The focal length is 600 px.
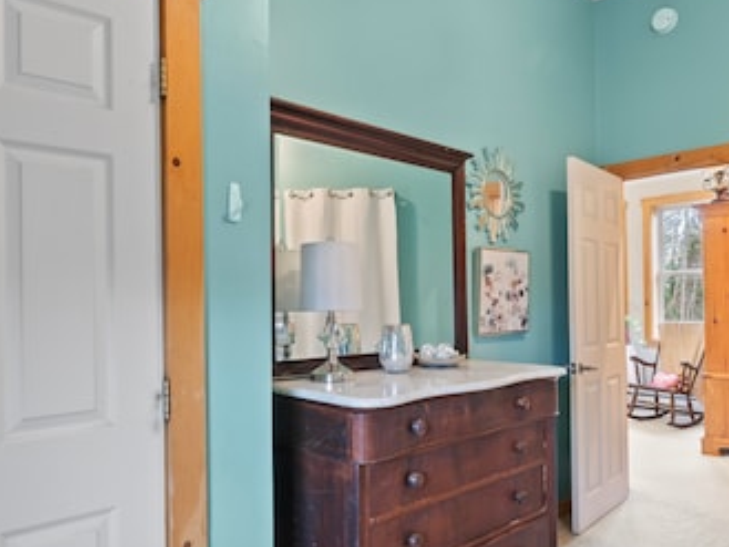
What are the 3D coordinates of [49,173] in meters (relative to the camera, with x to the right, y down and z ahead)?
(-0.67, -0.21, 1.33)

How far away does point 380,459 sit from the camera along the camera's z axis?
1.74 metres

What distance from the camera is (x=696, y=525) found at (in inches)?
126

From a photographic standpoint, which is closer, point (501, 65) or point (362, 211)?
point (362, 211)

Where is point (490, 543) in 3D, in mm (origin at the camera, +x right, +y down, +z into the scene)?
(464, 984, 2115)

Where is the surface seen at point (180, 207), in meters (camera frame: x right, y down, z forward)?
(-0.44, -0.16, 1.47)

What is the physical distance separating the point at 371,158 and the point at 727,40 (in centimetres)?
239

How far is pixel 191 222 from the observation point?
149 cm

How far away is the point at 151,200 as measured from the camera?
4.76 ft

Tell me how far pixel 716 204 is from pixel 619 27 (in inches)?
79.4

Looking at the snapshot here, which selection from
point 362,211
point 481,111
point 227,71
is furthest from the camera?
point 481,111

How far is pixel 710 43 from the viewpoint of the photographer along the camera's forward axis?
3.50 metres

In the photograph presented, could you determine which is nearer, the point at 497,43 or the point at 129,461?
the point at 129,461

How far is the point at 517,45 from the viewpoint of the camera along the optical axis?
11.2 ft

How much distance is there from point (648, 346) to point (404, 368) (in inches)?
217

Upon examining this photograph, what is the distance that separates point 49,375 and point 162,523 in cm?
44

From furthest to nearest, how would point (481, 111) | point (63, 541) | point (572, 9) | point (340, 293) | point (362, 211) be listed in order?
point (572, 9) > point (481, 111) > point (362, 211) > point (340, 293) > point (63, 541)

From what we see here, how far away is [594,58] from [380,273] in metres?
2.51

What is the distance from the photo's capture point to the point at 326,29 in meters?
2.45

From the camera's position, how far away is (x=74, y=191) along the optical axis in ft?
4.45

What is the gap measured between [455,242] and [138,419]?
188 centimetres

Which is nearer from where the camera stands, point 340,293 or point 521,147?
point 340,293

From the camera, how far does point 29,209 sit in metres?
1.30
